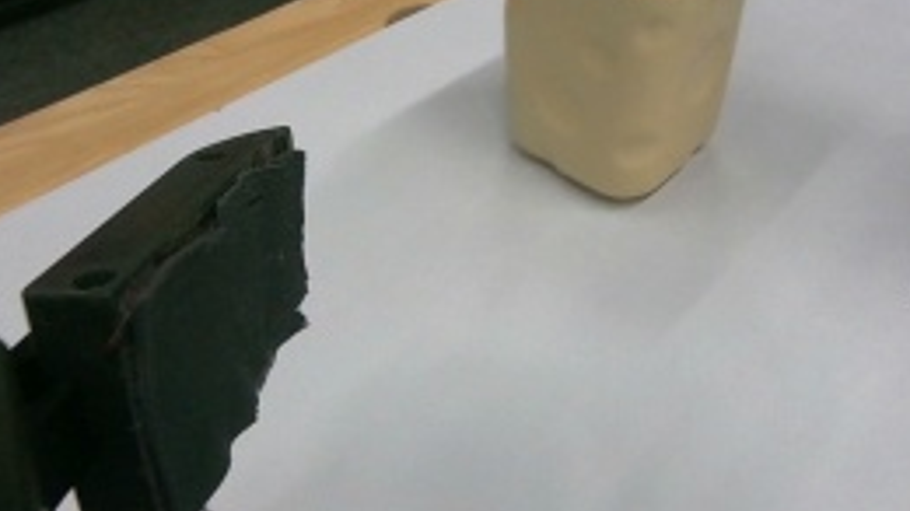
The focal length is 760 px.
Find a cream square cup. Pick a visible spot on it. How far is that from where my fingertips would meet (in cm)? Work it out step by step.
Where the fingertips would meet: at (607, 198), depth ≈ 11.4 cm
Cream square cup: at (628, 106), depth ≈ 30.4 cm
Ahead = object depth - fingertip depth = 30.4 - 11.4 = 19.0 cm
Right of the fingertips ≈ 2.4 cm
Down from the fingertips ≈ -2.4 cm
Distance = √(ahead² + right² + down²) = √(19.0² + 2.4² + (-2.4)²) = 19.3 cm
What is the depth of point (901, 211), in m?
0.346
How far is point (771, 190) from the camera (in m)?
0.354
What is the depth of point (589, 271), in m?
0.314
